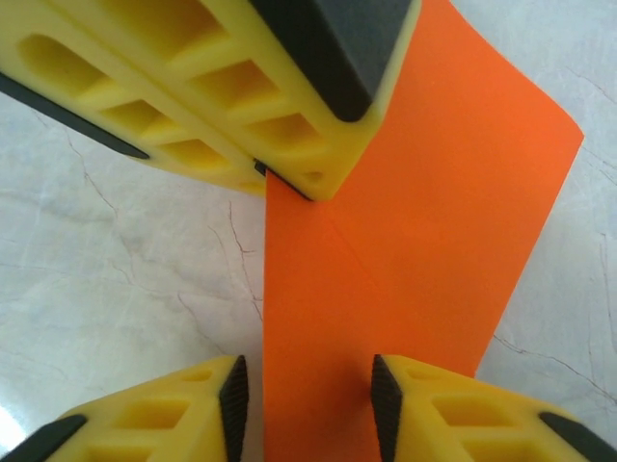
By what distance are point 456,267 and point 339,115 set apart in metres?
0.088

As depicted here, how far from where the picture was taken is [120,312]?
10.4cm

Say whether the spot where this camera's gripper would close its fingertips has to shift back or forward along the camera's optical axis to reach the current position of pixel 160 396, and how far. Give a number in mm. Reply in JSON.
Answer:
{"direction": "back", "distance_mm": 22}

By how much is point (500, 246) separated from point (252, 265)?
0.083 meters

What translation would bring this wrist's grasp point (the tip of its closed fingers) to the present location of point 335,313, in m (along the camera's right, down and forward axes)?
(0.007, -0.014, 0.007)

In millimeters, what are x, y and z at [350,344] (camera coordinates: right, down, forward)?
(12, 30, 101)

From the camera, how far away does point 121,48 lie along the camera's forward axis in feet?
0.138

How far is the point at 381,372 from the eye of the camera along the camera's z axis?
0.286 ft

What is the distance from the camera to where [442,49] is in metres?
0.140

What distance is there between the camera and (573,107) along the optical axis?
0.505ft

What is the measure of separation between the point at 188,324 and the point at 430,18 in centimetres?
14.0

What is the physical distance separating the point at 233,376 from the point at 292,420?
2.1 cm

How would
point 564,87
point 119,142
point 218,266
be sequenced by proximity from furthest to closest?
point 564,87 → point 218,266 → point 119,142

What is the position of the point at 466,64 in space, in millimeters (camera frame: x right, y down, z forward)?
(61, -63, 141)

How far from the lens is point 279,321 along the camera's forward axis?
0.298 ft

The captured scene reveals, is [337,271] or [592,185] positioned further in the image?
[592,185]

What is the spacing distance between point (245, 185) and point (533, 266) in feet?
0.353

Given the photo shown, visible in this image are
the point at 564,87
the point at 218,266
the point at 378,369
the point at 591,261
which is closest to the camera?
the point at 378,369

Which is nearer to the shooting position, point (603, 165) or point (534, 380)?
point (534, 380)

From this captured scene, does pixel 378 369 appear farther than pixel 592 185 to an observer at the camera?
No

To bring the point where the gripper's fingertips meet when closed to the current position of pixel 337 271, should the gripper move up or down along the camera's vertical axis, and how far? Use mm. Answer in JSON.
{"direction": "up", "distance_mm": 24}

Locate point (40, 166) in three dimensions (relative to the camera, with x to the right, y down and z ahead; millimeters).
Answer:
(-78, -20, 110)

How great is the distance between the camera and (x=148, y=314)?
0.105m

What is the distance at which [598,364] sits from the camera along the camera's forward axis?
0.125 m

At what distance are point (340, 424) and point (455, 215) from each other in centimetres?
7.3

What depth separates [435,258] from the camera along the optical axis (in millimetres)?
118

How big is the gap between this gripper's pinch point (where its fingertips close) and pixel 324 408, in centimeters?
1.1
